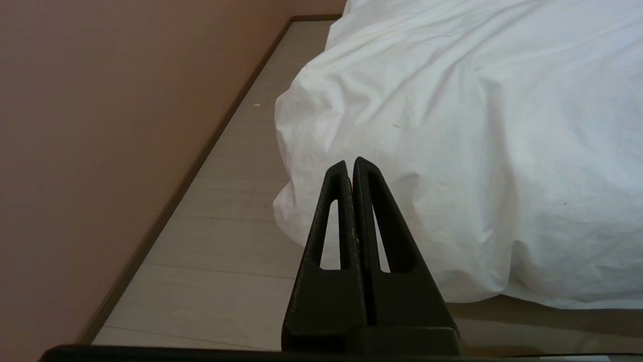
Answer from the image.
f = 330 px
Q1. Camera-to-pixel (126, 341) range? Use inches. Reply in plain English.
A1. Pixel (126, 341) is at a depth of 33.7 inches.

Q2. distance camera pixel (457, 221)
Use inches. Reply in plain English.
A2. The camera sees pixel (457, 221) at a depth of 15.9 inches.

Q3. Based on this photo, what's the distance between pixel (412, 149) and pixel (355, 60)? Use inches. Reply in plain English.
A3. As the crow flies, pixel (412, 149) to pixel (355, 60) is 7.6 inches.

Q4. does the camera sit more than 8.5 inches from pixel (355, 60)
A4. Yes.

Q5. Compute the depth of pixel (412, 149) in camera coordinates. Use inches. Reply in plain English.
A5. Looking through the camera, pixel (412, 149) is about 15.9 inches away.

